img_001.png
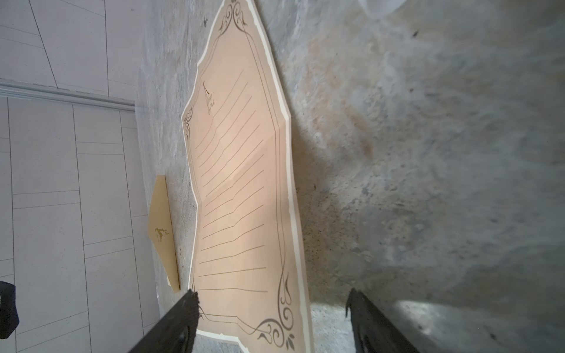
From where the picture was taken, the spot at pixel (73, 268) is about 57.1 centimetres away.
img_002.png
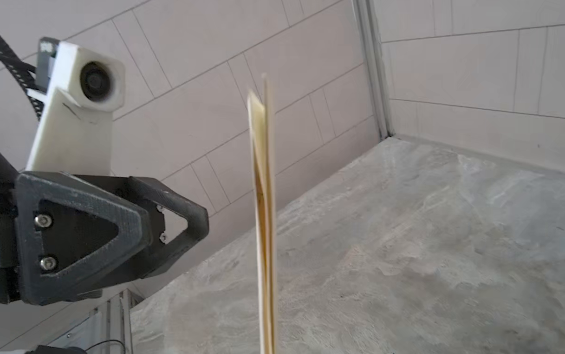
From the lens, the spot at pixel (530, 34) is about 50.2 centimetres away.
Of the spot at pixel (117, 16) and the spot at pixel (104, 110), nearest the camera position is the spot at pixel (104, 110).
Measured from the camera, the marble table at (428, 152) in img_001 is 7.5 centimetres away.
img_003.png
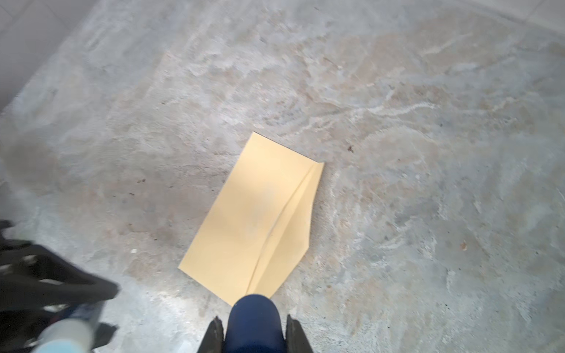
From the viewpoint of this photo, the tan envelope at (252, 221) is 34.4 centimetres away.
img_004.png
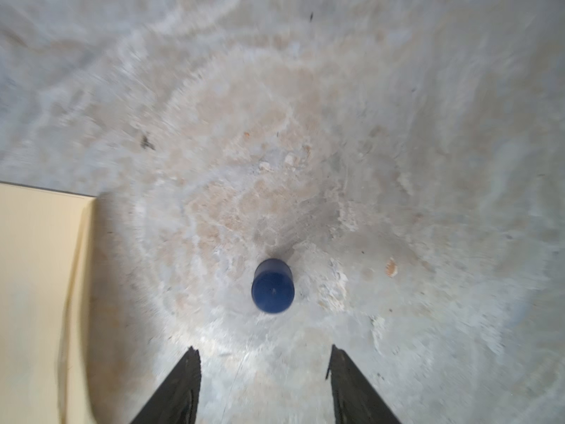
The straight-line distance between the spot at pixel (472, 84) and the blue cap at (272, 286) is 16.4 centimetres.
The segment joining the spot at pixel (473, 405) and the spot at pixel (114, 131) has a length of 29.5 centimetres.
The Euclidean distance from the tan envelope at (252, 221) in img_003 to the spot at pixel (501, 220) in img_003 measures 30.9 centimetres.
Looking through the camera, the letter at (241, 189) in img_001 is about 17.3 centimetres away.
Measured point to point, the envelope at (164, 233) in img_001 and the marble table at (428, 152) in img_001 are 42.8 centimetres apart.
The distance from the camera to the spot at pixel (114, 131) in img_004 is 14.8 centimetres.
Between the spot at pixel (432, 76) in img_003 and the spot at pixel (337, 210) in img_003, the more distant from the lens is the spot at pixel (432, 76) in img_003.
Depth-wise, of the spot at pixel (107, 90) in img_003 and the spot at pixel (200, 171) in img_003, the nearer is the spot at pixel (200, 171) in img_003.
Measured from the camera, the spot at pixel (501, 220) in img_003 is 32.7 centimetres away.
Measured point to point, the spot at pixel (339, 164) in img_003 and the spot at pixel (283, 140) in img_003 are 8.9 centimetres apart.
